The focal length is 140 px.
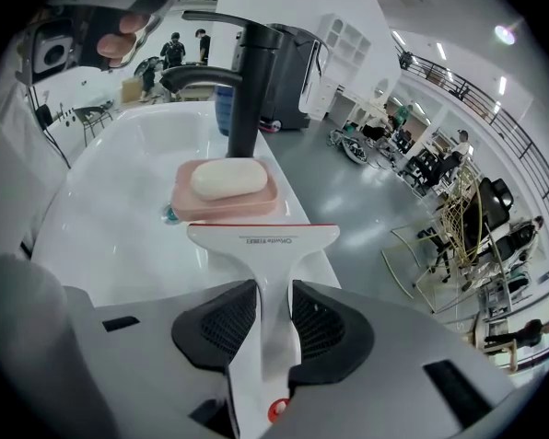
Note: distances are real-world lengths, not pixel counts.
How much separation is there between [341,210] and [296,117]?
1.099 m

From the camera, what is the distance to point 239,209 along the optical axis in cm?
14.7

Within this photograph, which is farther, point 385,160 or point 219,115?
point 385,160

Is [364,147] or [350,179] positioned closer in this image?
[350,179]

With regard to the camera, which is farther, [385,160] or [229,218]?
[385,160]

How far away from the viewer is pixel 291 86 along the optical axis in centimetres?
95.0

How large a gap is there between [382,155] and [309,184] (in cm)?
227.8

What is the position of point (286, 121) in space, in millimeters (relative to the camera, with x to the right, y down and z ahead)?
(131, -1023, 1262)

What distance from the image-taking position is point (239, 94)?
12.1cm

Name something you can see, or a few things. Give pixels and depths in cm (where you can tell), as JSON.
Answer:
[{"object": "soap dish", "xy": [239, 205], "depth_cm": 14.5}, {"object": "tap", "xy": [244, 89], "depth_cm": 11.6}, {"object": "squeegee", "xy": [262, 241]}]

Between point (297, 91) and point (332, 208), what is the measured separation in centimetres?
113.9

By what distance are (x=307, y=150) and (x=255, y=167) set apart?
1327mm

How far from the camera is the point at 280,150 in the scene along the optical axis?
3.796 ft

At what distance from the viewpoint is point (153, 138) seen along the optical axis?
27.1cm

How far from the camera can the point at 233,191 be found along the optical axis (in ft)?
0.473

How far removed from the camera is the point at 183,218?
5.00 inches

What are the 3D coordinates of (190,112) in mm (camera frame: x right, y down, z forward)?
(-227, -287, 284)

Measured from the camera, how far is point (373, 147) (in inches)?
84.46
